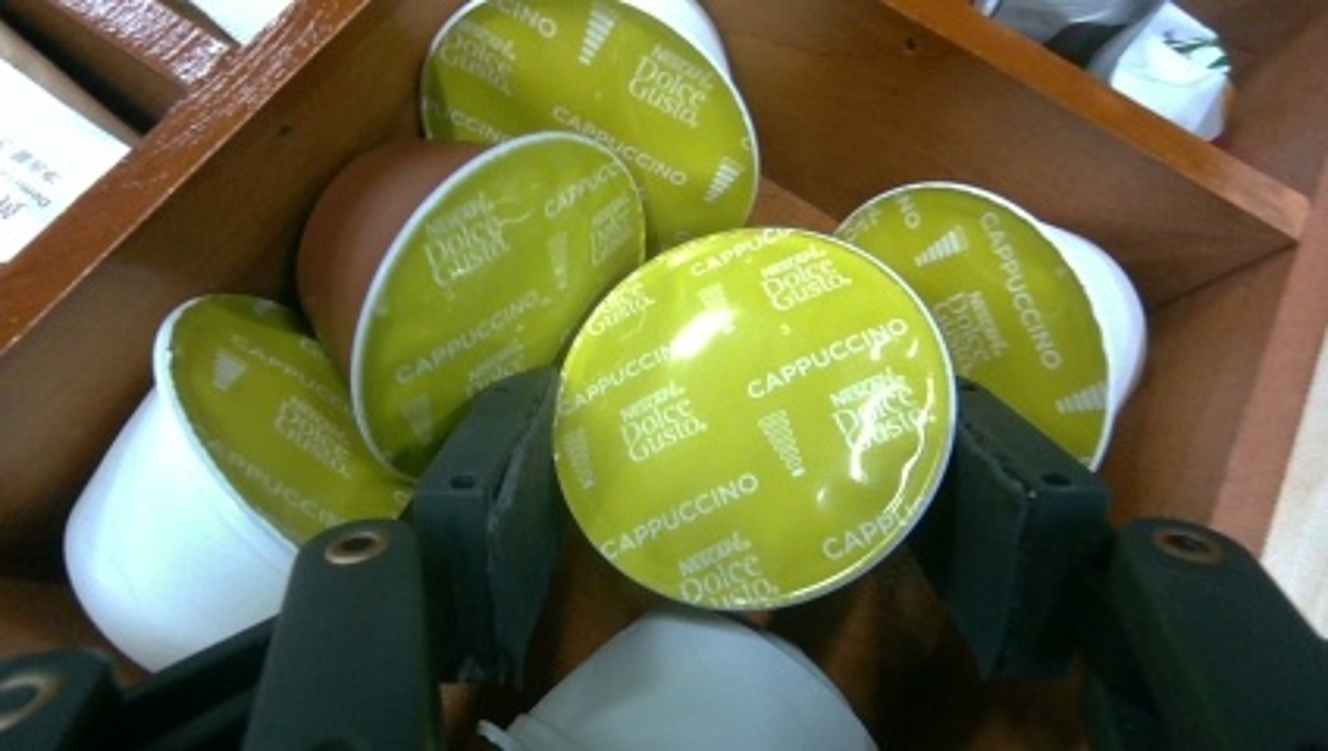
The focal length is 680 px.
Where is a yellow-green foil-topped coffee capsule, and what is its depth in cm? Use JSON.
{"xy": [753, 427], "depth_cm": 7.5}
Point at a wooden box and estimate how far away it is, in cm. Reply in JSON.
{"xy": [900, 92], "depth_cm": 10.6}
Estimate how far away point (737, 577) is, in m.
0.073
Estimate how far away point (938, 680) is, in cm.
11.1
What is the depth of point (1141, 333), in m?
0.099
